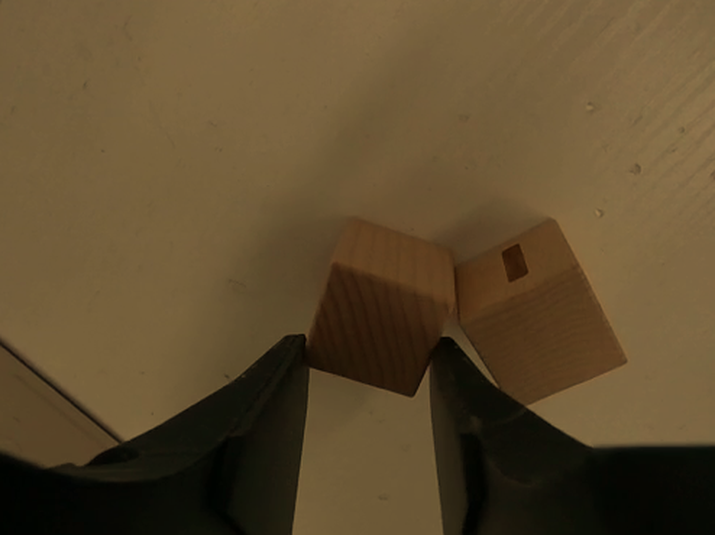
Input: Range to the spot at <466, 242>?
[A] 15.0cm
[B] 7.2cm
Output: A
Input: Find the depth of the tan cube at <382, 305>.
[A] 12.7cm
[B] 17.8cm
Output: A
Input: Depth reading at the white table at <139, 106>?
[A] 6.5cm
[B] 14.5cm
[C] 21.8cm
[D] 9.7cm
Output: B
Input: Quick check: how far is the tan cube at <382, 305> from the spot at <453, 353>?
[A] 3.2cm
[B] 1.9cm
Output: B
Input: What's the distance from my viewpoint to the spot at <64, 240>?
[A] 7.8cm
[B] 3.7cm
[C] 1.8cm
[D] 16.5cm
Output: D
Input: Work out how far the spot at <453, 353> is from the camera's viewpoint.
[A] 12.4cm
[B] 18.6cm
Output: A
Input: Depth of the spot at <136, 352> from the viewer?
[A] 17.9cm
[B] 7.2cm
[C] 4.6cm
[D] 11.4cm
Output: A
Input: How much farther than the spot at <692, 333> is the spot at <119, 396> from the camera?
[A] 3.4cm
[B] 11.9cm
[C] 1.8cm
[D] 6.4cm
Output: A
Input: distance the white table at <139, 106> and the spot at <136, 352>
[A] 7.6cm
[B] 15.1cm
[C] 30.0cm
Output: A
